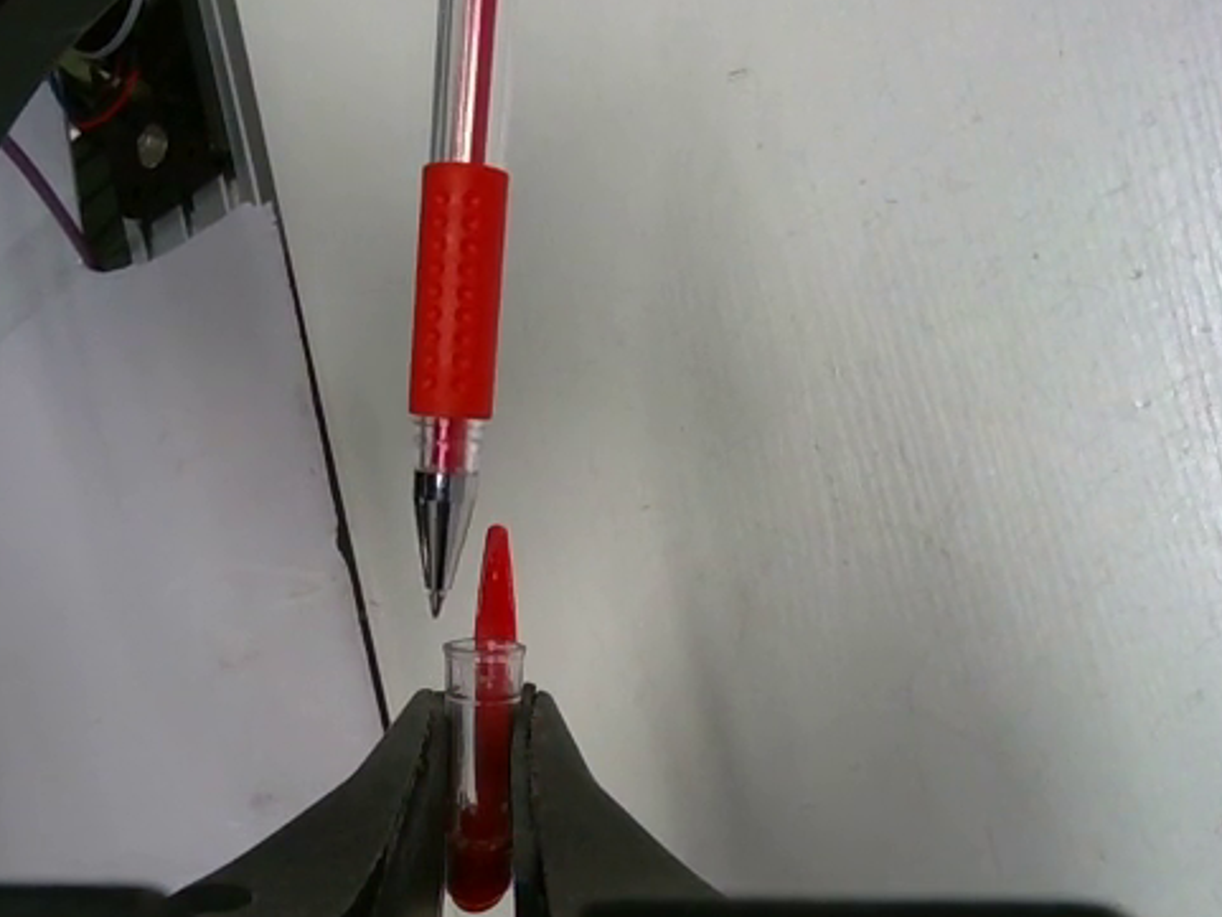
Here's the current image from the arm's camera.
the red grip located at x=463, y=196 longest visible dimension	29 millimeters
the red grip located at x=463, y=196 depth	114 millimeters
